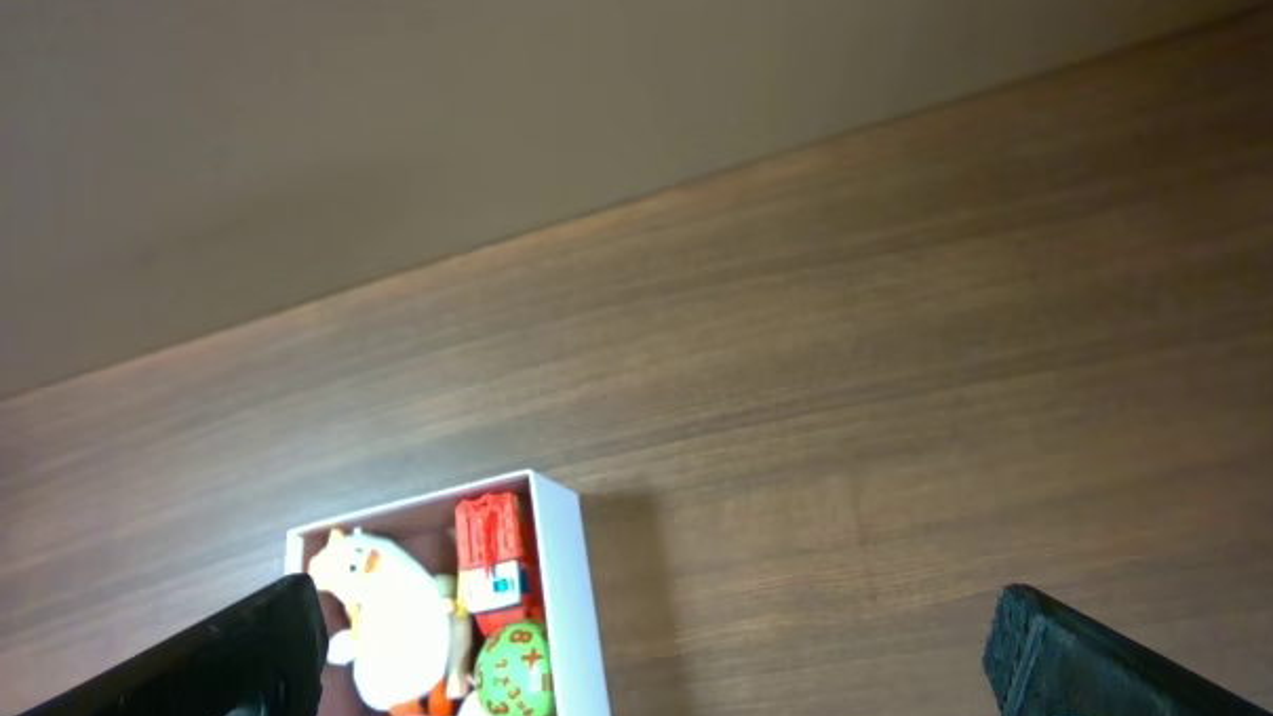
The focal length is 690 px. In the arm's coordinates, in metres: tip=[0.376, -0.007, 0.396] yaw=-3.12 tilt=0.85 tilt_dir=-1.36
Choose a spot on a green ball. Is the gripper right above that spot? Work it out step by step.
Green ball: pixel (513, 674)
Going straight down, the gripper lands at: (795, 640)
Error right in the image ~ -0.166 m
Error up in the image ~ -0.022 m
Image right, in the arm's axes = (cos(yaw), sin(yaw)) = (cos(-3.12), sin(-3.12)) = (-1.000, -0.022)
Image up, in the arm's axes = (-sin(yaw), cos(yaw)) = (0.022, -1.000)
Move = error right * image right + error up * image up = -0.166 * (-1.000, -0.022) + (-0.022) * (0.022, -1.000) = (0.166, 0.026) m
Goal = tip + move = (0.376, -0.007) + (0.166, 0.026) = (0.542, 0.019) m
Distance to move = sqrt(0.166**2 + 0.026**2) = 0.168 m
Lined up (within 0.02 m)? 0.168 >= 0.02, so no
